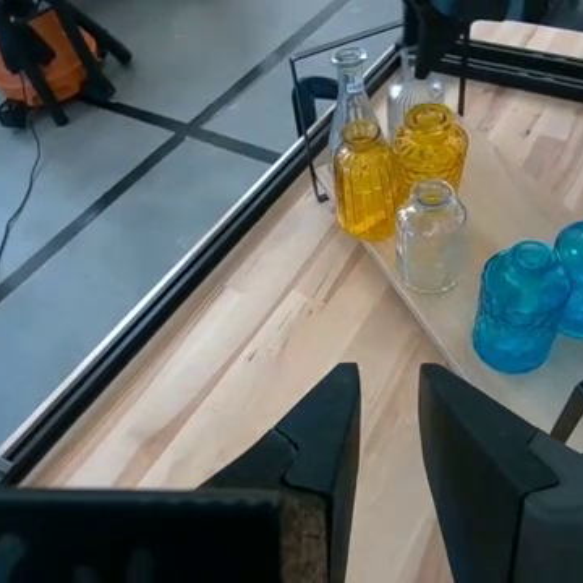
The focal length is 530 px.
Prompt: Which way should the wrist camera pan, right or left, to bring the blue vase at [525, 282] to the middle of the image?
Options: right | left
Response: right

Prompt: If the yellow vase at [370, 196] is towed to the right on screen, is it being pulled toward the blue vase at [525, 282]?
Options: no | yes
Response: yes

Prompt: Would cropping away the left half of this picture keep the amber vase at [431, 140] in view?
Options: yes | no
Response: yes

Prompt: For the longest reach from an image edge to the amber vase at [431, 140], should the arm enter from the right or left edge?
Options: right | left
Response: left

